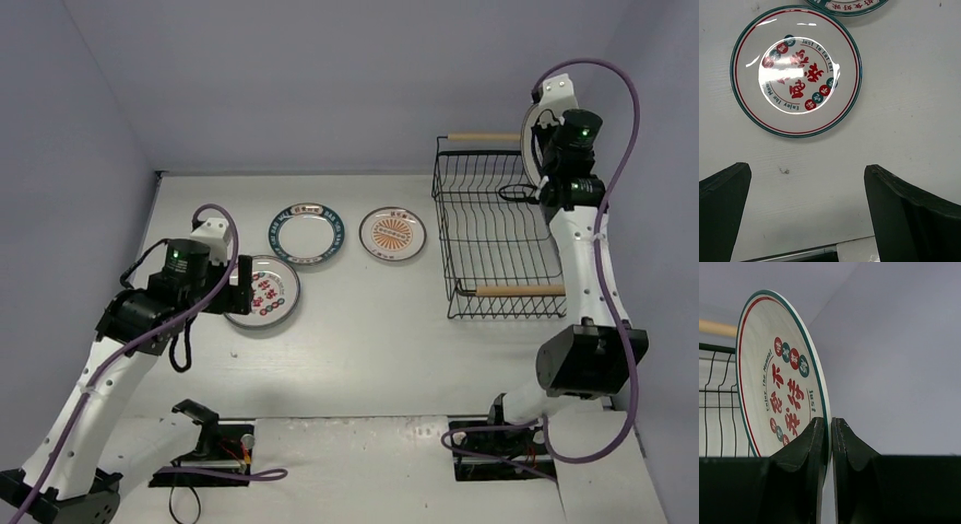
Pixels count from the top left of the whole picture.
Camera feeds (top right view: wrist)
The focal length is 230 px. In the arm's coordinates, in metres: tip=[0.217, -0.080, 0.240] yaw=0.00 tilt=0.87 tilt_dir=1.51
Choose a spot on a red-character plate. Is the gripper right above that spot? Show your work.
Red-character plate: pixel (796, 70)
Spot straight below the gripper: (802, 151)
Offset right in the picture ≈ -0.011 m
Offset up in the picture ≈ 0.127 m
Picture right, in the arm's axes = (cos(yaw), sin(yaw)) = (cos(0.00), sin(0.00)) = (1.000, 0.000)
Picture up, in the arm's axes = (-sin(yaw), cos(yaw)) = (0.000, 1.000)
Move = offset right * picture right + offset up * picture up = -0.011 * (1.000, 0.000) + 0.127 * (0.000, 1.000) = (-0.011, 0.127) m
Target = tip + move = (0.217, -0.080) + (-0.011, 0.127) = (0.206, 0.047) m
Length of the move = sqrt((-0.011)^2 + 0.127^2) = 0.127 m
Lined up (within 0.02 m)? 0.127 >= 0.02, so no
